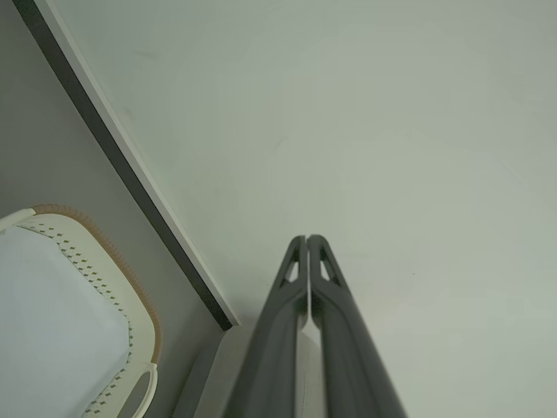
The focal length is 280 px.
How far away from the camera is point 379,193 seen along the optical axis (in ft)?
1.920

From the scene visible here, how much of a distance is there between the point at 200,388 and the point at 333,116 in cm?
66.2

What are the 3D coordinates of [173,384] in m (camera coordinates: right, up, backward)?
(-0.250, -0.418, -0.664)

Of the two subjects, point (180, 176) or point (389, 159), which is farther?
point (180, 176)

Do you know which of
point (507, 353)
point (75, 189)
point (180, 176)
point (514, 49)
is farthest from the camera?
point (507, 353)

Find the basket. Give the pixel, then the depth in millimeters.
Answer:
(120, 307), 471 millimeters

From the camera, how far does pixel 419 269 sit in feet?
2.189

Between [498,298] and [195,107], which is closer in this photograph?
[195,107]

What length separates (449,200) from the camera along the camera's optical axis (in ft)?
1.868

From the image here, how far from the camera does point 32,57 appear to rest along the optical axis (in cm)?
51.7

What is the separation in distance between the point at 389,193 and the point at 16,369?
651 millimetres

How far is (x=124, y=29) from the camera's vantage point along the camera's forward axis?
50.6 cm

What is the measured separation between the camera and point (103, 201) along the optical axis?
60.5 centimetres

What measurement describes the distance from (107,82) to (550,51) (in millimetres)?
779

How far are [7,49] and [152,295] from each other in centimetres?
52.7

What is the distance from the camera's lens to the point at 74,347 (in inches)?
16.32

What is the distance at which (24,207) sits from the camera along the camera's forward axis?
463 mm

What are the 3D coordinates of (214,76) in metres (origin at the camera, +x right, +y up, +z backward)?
(-0.112, 0.236, -0.523)
